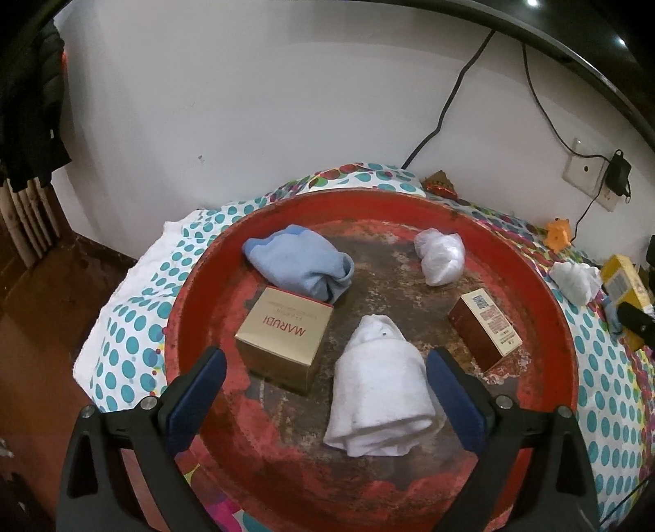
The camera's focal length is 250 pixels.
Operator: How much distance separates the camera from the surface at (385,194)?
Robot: 27.8 cm
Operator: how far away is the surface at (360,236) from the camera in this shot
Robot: 27.1 cm
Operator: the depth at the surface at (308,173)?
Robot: 44.7 cm
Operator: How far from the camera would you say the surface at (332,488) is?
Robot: 10.5 cm
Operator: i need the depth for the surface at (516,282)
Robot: 21.5 cm
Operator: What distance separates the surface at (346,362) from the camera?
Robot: 12.8 cm
